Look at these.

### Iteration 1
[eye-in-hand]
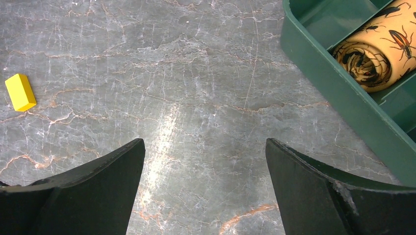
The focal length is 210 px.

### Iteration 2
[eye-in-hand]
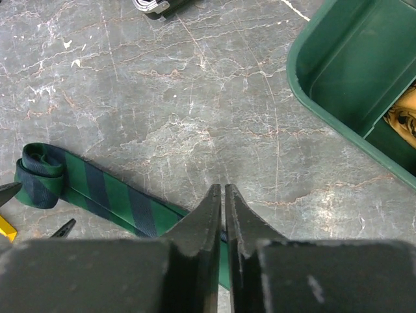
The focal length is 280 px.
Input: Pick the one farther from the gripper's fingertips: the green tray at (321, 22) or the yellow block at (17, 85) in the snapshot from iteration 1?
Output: yellow block
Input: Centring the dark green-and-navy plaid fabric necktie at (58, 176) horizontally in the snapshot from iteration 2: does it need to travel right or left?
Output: right
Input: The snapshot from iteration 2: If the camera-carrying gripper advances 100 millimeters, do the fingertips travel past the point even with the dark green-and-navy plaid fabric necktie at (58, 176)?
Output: Yes.
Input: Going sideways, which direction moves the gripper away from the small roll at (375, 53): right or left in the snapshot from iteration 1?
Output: left
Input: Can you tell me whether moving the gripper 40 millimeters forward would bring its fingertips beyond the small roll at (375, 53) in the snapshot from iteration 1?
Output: No.
